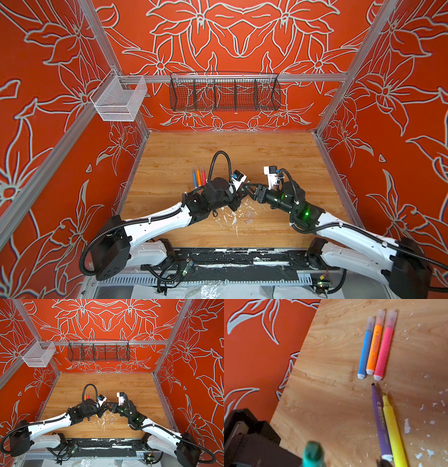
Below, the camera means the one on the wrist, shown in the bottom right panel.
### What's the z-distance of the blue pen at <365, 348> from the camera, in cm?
42.8

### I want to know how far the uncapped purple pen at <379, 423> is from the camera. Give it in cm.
34.0

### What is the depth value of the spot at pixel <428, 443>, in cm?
28.7

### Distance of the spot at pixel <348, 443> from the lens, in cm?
39.6

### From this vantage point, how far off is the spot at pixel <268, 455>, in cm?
12.8

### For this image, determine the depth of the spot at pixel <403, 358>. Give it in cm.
36.3

